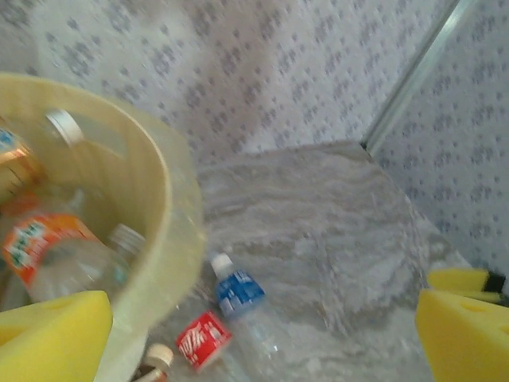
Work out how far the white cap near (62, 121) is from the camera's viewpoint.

11 inches

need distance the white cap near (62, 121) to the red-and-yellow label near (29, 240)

5 inches

